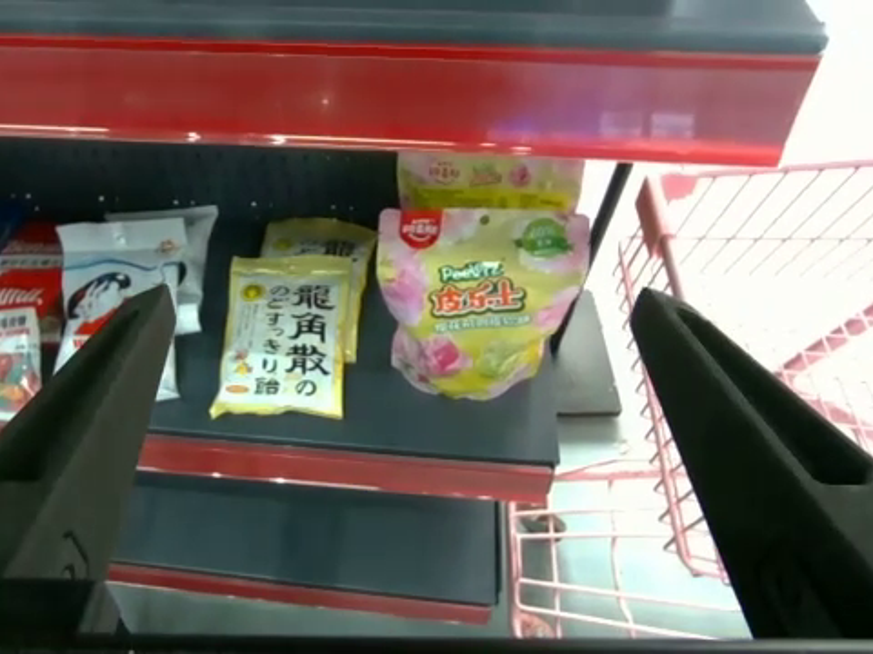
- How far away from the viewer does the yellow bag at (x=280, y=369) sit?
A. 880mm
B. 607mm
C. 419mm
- B. 607mm
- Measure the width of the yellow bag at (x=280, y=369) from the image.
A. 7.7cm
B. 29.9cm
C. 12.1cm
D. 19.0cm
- C. 12.1cm
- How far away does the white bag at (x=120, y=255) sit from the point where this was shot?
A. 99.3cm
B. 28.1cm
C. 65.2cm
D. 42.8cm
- C. 65.2cm
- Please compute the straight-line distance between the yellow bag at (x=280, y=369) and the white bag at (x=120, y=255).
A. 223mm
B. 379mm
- A. 223mm
